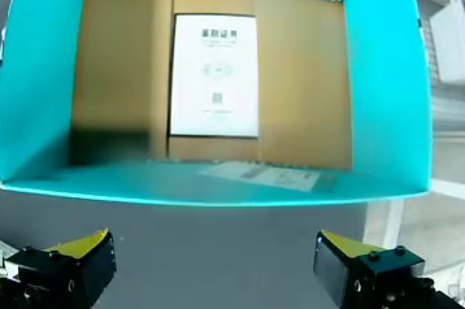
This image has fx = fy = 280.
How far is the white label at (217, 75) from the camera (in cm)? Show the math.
Actual size ≈ 11.1 cm
Opposite edges: (172, 75), (257, 75)
Size in pixels = 257 - 172 = 85 px
Depth = focal length · actual size / size in pixels = 280 · 11.1 / 85 = 36.6 cm
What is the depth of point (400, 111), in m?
0.24
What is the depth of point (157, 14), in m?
0.34
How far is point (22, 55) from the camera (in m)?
0.22
